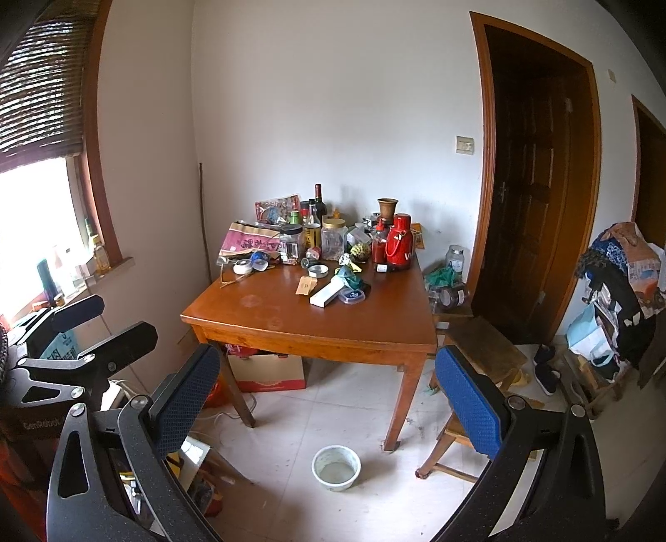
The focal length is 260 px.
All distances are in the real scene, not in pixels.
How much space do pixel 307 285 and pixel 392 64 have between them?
3.483 feet

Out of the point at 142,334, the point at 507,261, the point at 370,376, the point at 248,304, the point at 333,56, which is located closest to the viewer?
the point at 142,334

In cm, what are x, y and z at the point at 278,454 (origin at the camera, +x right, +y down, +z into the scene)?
(-22.1, 82.2, 95.7)

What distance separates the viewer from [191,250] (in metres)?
1.326

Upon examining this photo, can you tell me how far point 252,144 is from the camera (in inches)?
45.98

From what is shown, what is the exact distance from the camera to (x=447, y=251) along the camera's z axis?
4.032 ft

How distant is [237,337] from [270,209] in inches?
30.72

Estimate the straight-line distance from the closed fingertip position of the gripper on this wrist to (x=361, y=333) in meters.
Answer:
0.527

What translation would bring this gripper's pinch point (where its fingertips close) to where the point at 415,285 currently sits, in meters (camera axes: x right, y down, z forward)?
(0.302, -0.003, 0.707)

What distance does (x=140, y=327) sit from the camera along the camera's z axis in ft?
0.359

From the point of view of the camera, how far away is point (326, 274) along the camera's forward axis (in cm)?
93.2

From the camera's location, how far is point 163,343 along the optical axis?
3.638 feet

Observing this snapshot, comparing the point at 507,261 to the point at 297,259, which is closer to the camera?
the point at 297,259

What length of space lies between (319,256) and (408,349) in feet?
1.823

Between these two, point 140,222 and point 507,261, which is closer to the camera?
point 140,222

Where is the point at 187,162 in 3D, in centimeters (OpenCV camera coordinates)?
(-78.3, -63.5, 119.0)

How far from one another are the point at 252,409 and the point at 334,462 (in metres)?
0.521

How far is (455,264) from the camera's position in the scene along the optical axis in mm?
1155

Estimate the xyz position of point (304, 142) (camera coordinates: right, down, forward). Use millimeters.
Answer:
(-106, -644, 1124)

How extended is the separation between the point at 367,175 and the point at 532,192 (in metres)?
1.390

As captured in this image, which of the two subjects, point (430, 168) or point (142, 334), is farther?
point (430, 168)

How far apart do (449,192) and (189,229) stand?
4.574 feet

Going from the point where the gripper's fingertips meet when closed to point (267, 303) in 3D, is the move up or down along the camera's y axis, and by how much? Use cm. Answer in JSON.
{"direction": "down", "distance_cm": 5.1}

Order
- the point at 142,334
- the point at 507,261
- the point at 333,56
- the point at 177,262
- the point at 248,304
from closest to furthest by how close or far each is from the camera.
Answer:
the point at 142,334
the point at 248,304
the point at 333,56
the point at 177,262
the point at 507,261

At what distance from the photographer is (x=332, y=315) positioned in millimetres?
710

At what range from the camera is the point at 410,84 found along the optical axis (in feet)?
2.890

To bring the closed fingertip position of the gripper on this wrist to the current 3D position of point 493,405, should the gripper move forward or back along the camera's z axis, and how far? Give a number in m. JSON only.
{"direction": "back", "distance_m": 0.065}
